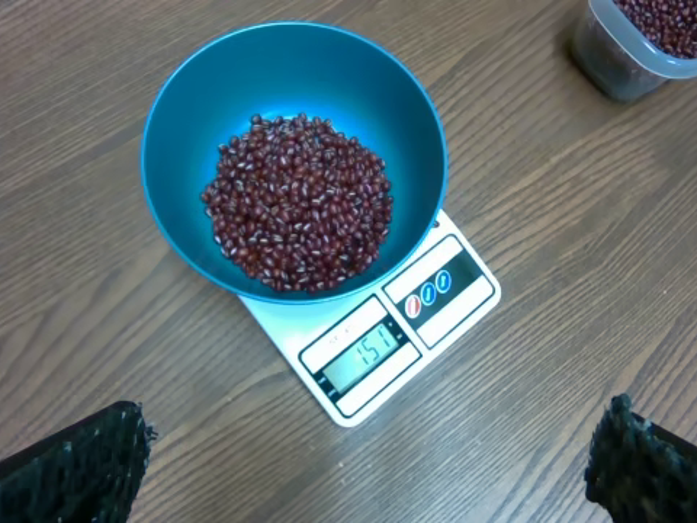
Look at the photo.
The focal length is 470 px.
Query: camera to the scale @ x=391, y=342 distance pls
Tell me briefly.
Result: Maybe 325 millimeters.
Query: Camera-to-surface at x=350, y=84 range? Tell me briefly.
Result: Looks like 312 millimeters.
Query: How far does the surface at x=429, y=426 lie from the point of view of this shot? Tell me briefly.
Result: 329 millimeters from the camera.
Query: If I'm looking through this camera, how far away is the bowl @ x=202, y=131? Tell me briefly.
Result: About 305 millimeters from the camera.
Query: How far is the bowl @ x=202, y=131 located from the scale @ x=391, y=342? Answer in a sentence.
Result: I get 185 millimeters.
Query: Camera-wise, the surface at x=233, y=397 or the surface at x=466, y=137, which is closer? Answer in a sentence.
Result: Pretty sure it's the surface at x=233, y=397.
